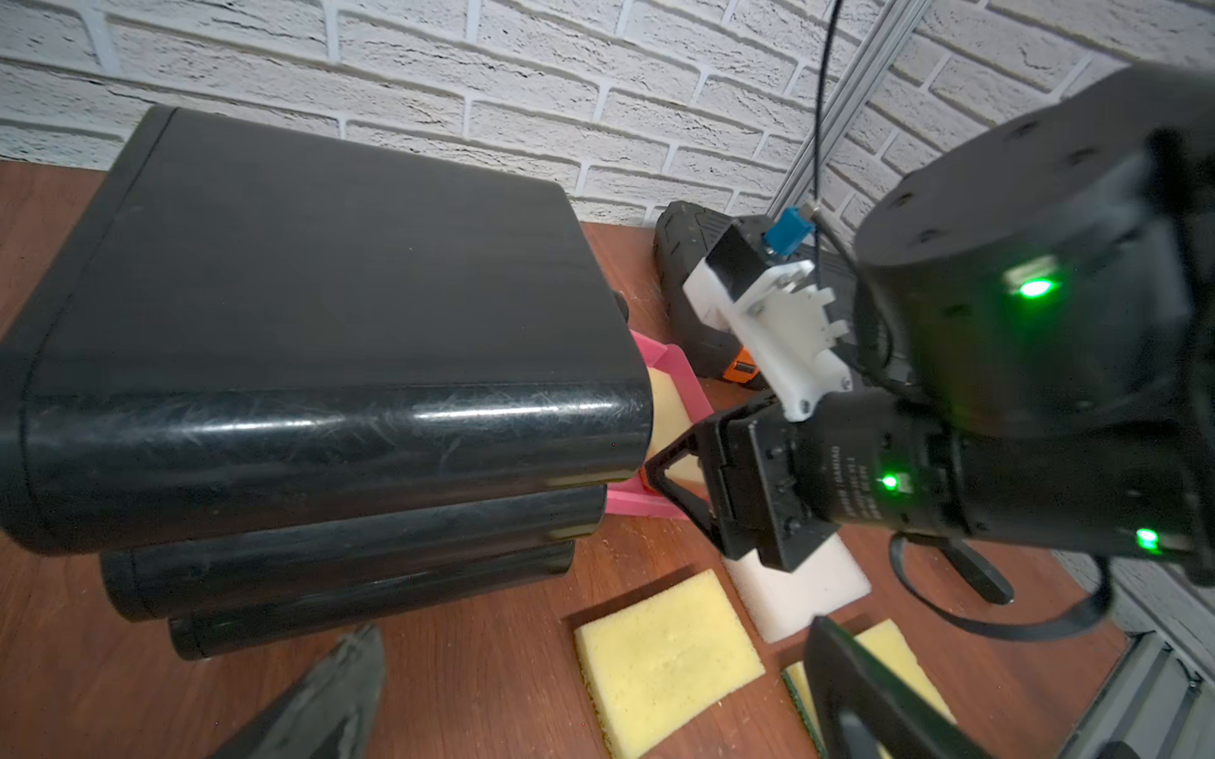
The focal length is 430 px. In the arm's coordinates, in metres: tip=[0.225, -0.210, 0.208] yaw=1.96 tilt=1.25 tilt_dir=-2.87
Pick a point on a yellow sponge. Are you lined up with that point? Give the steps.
Yellow sponge: at (668, 654)
Where the gripper would land if lowered straight down: (480, 746)
Offset right in the image ≈ 0.111 m
Offset up in the image ≈ 0.046 m
Image right, in the arm's axes = (cos(yaw), sin(yaw)) = (cos(1.96), sin(1.96)) = (-0.379, 0.925)
Image up, in the arm's axes = (-sin(yaw), cos(yaw)) = (-0.925, -0.379)
Move = offset right × image right + offset up × image up = 0.111 × (-0.379, 0.925) + 0.046 × (-0.925, -0.379) = (-0.085, 0.085) m
New position = tip + move = (0.225, -0.210) + (-0.085, 0.085) = (0.140, -0.125) m
Distance to move = √((-0.085)² + 0.085²) = 0.120 m
Lined up (within 0.02 m)? 0.120 ≥ 0.02, so no
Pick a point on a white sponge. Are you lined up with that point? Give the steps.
White sponge: at (786, 599)
Where the gripper would land if lowered straight down: (480, 746)
Offset right in the image ≈ 0.211 m
Offset up in the image ≈ 0.087 m
Image right, in the arm's axes = (cos(yaw), sin(yaw)) = (cos(1.96), sin(1.96)) = (-0.379, 0.925)
Image up, in the arm's axes = (-sin(yaw), cos(yaw)) = (-0.925, -0.379)
Move = offset right × image right + offset up × image up = 0.211 × (-0.379, 0.925) + 0.087 × (-0.925, -0.379) = (-0.160, 0.162) m
New position = tip + move = (0.225, -0.210) + (-0.160, 0.162) = (0.065, -0.048) m
Distance to move = √((-0.160)² + 0.162²) = 0.228 m
Lined up (within 0.02 m)? 0.228 ≥ 0.02, so no
